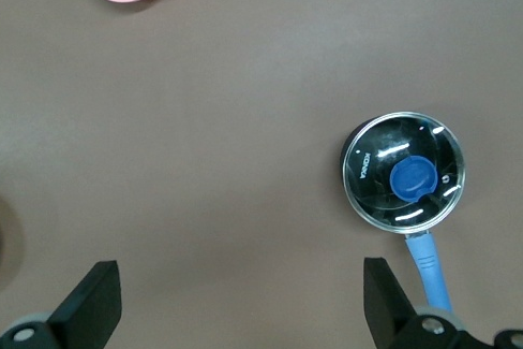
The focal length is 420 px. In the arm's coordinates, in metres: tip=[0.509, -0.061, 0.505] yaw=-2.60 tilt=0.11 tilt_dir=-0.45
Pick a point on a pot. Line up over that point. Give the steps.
Pot: at (404, 173)
Going straight down, the gripper lands at: (279, 145)
Gap right in the image ≈ 0.167 m
Gap up in the image ≈ -0.027 m
Image right, in the arm's axes = (cos(yaw), sin(yaw)) = (cos(-2.60), sin(-2.60)) = (-0.857, -0.516)
Image up, in the arm's axes = (-sin(yaw), cos(yaw)) = (0.516, -0.857)
Move = gap right × image right + gap up × image up = 0.167 × (-0.857, -0.516) + (-0.027) × (0.516, -0.857) = (-0.157, -0.063) m
New position = tip + move = (0.509, -0.061) + (-0.157, -0.063) = (0.352, -0.124) m
Distance to move = √((-0.157)² + (-0.063)²) = 0.169 m
Lined up before moving (within 0.02 m)? 0.169 ≥ 0.02, so no
